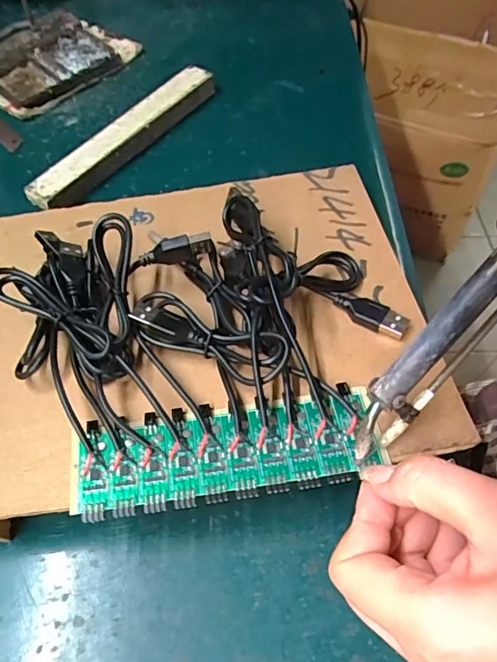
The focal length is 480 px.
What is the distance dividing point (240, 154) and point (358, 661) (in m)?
0.370

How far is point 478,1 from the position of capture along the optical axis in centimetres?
127.4

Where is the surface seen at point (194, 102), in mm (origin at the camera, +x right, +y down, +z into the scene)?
(-50, -198, 460)

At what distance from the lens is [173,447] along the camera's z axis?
212 mm

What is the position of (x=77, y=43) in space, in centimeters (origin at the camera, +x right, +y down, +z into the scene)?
(-17.5, -28.3, 52.2)

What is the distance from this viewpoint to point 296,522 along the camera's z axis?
226 millimetres

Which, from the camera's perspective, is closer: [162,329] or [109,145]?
[162,329]

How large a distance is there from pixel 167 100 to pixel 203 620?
40.8cm

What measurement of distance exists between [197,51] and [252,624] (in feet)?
1.728

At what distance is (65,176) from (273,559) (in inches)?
12.49

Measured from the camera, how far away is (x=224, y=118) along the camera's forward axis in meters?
0.452

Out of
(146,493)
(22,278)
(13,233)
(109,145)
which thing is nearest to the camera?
(146,493)

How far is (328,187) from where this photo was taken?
332 mm

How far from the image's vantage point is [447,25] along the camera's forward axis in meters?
1.303

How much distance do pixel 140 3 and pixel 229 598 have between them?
632mm

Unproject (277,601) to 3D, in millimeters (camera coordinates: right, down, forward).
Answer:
(13, 125, 203)

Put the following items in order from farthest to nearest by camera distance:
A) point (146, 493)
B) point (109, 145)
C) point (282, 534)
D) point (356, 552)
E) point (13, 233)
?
point (109, 145)
point (13, 233)
point (282, 534)
point (146, 493)
point (356, 552)

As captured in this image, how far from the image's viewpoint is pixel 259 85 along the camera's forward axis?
0.487 m

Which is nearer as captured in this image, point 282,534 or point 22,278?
point 282,534

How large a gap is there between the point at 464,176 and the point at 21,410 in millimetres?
1196

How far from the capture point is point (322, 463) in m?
0.207

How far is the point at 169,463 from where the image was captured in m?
0.208

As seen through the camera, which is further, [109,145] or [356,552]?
[109,145]
